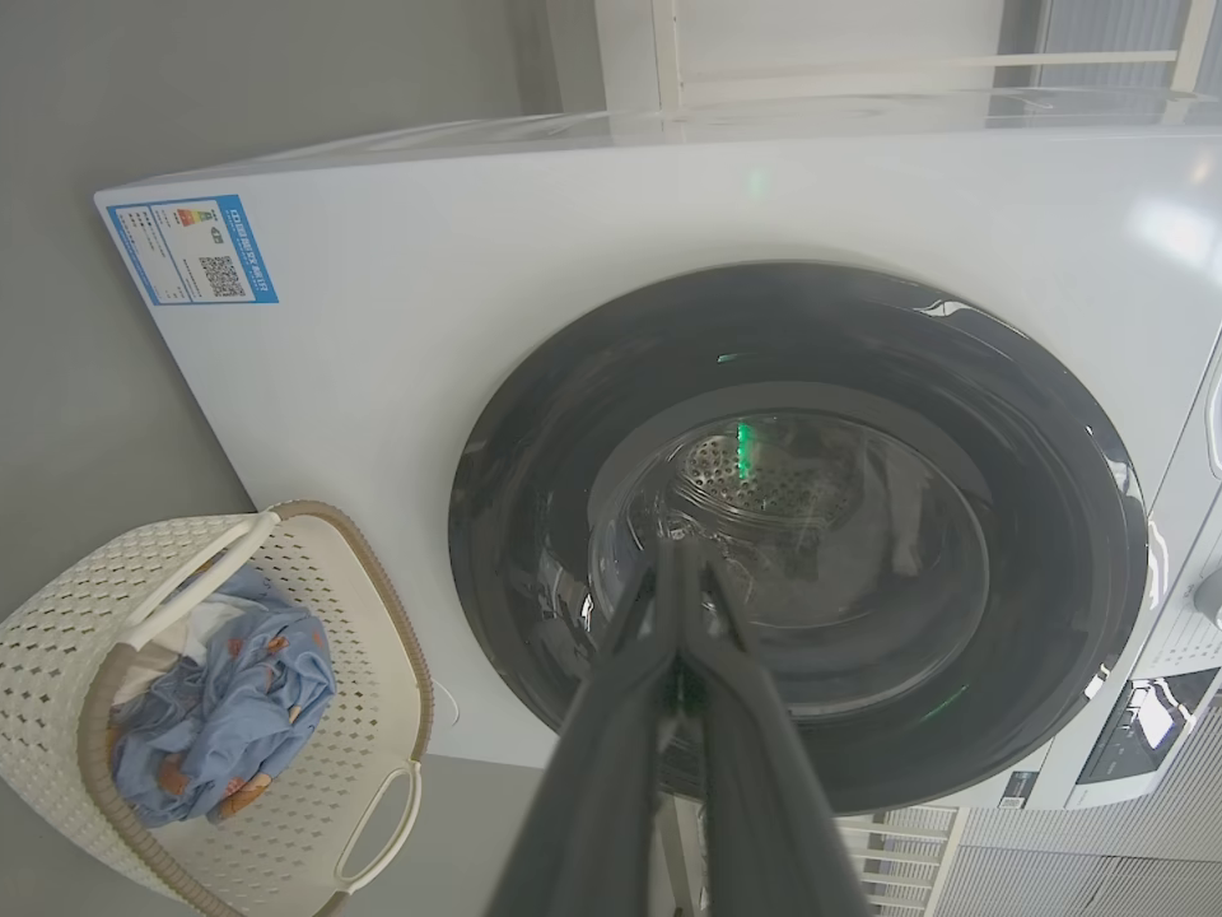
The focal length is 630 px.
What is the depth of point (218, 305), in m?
0.39
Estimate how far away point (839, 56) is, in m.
0.97
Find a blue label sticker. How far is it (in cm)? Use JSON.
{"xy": [195, 259], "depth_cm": 37.0}
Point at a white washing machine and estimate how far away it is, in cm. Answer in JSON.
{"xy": [970, 354], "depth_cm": 32.3}
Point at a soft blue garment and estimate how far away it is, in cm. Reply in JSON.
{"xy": [213, 711], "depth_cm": 37.1}
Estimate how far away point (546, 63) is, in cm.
79.6
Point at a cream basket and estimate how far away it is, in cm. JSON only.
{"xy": [257, 864], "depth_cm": 43.6}
